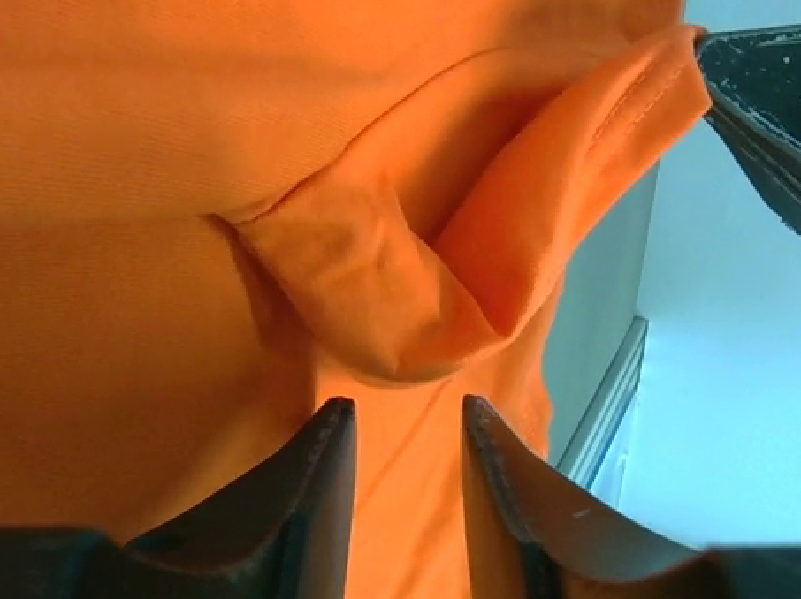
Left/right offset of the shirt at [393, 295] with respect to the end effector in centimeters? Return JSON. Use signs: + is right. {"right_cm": -0.3}
